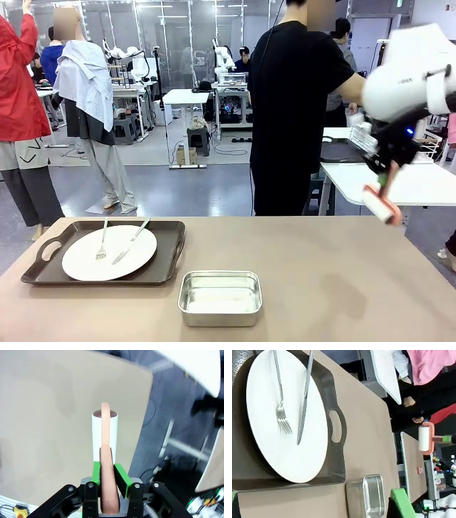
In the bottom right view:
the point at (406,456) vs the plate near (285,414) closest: plate near (285,414)
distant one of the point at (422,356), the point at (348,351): point at (348,351)
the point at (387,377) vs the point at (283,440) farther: point at (387,377)
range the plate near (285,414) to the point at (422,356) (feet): 6.1
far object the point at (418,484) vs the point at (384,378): point at (418,484)
